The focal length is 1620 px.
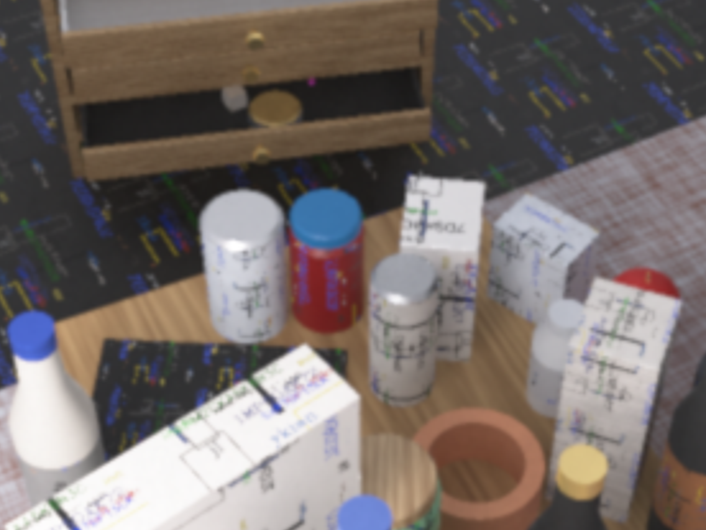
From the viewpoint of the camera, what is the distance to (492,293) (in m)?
1.398

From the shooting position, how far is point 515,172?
276.3 cm

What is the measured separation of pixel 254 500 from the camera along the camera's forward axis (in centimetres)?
95.4

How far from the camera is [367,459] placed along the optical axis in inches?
43.59

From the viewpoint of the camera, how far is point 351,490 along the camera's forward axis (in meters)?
1.026

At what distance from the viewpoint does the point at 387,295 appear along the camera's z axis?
1.229 metres

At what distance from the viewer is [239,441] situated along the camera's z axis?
3.082 feet

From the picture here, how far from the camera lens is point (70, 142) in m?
2.697

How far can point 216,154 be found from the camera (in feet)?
8.577

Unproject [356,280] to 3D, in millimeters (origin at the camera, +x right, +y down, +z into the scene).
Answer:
(3, 13, 1339)

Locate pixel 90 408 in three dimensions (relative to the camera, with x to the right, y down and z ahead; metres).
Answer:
(-0.184, 0.101, 1.143)
